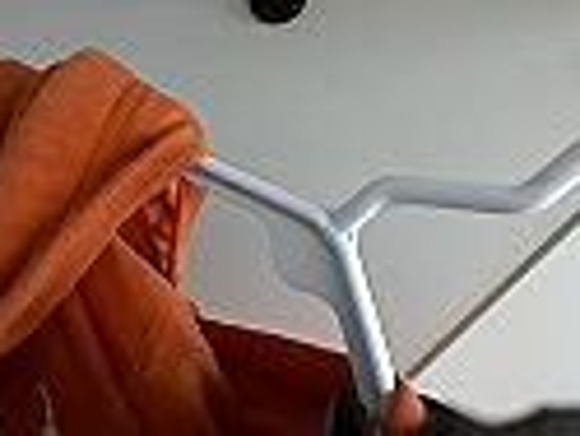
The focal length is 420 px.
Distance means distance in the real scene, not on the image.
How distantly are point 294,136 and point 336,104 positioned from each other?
1.56 inches

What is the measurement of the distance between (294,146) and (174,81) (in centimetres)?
10.2

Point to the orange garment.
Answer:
(44,234)

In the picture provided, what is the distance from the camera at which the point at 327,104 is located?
0.999 ft

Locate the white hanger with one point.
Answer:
(322, 243)

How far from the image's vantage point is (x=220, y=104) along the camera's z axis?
307mm

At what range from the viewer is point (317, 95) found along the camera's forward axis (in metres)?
0.304

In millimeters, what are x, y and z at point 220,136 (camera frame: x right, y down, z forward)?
(-50, -59, 306)

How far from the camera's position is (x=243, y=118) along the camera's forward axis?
30.5 cm

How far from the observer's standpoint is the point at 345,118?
308mm

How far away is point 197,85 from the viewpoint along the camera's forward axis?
30.8 cm

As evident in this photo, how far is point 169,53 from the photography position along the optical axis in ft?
1.023

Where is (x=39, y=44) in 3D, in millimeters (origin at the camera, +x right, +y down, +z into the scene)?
(-191, -133, 324)

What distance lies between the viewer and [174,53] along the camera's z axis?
0.312 metres

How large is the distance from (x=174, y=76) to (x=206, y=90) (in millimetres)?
27
